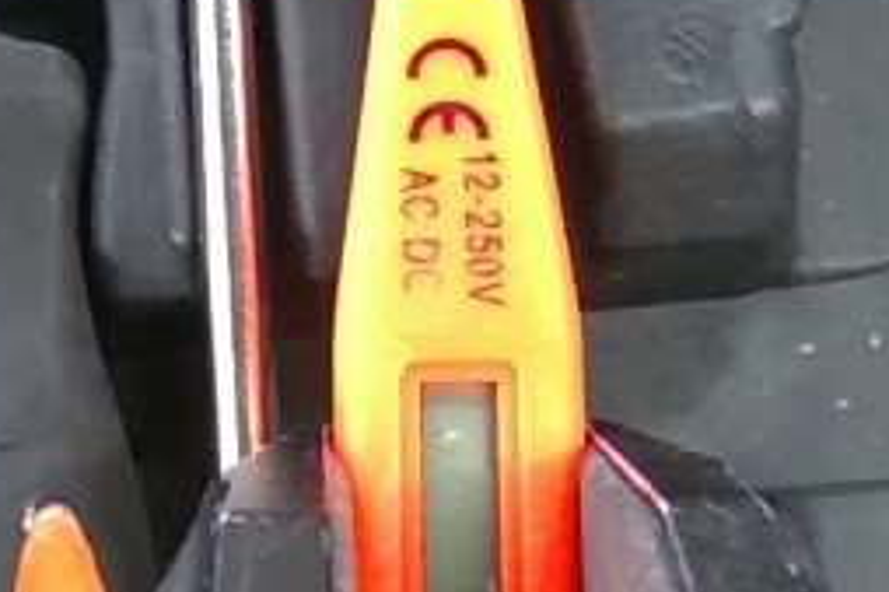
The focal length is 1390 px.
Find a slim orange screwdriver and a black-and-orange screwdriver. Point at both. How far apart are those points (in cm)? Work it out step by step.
Slim orange screwdriver: pixel (456, 310), depth ≈ 9.4 cm
Black-and-orange screwdriver: pixel (5, 562), depth ≈ 9.9 cm
Offset in the image plane ≈ 3.7 cm
Depth offset = 9.9 - 9.4 = 0.5 cm
Distance = √(offset in the image plane² + depth offset²) = √(3.7² + 0.5²) = 3.7 cm
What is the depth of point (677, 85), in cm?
10.2
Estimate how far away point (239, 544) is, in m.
0.081
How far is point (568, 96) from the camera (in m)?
0.105
